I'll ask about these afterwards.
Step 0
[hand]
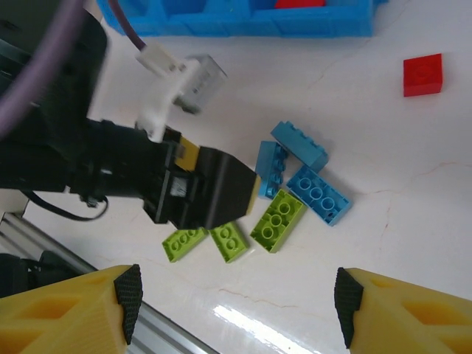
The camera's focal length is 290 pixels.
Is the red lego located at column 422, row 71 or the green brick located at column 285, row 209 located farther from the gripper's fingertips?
red lego

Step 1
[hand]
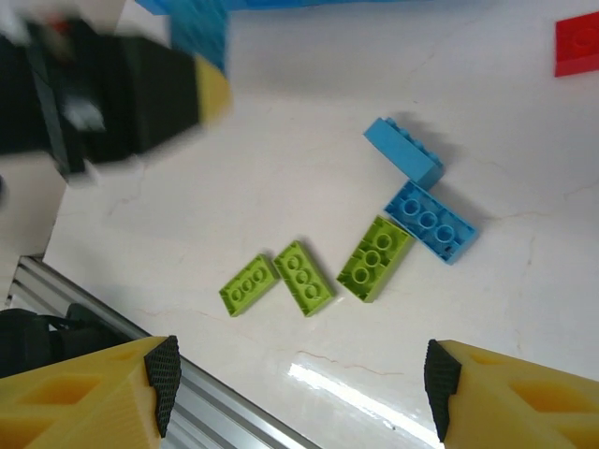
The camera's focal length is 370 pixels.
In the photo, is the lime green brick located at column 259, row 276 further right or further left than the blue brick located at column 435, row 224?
left

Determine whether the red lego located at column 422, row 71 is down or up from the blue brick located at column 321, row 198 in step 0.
up

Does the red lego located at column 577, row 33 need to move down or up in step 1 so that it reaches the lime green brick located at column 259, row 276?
down

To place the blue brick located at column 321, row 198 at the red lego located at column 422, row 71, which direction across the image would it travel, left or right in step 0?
right

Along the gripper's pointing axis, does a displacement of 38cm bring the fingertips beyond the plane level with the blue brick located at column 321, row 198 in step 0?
yep

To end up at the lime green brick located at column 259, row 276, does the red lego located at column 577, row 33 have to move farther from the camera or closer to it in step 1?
farther

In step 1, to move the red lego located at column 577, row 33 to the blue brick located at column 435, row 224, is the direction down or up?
down

